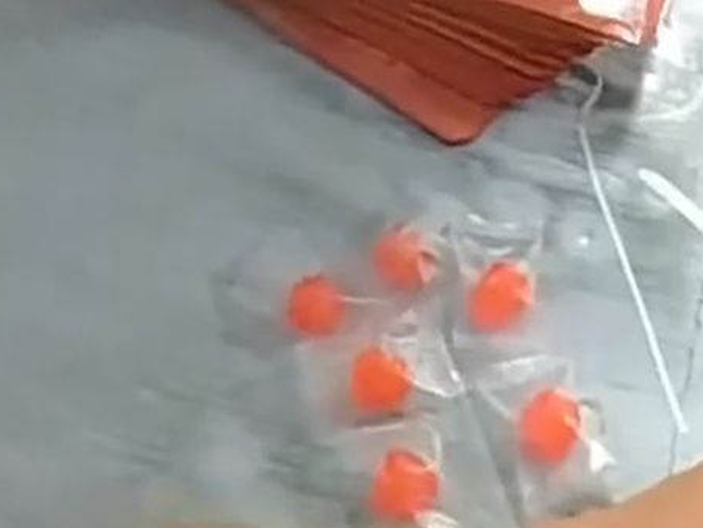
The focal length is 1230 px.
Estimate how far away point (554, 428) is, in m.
0.397
